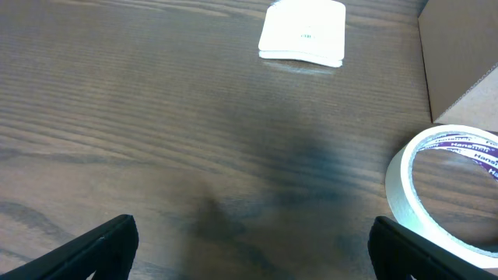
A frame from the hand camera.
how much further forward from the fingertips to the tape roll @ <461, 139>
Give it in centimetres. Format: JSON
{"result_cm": 9.0}
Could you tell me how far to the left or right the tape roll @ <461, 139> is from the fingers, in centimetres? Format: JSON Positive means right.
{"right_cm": 15.0}
